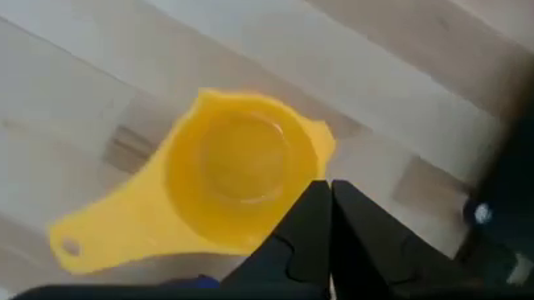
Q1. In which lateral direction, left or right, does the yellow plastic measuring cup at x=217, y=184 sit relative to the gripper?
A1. Left.

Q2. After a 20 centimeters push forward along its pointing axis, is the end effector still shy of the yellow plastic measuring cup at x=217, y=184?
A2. Nope.

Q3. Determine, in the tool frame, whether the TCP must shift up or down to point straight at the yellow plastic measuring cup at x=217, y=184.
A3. Down.

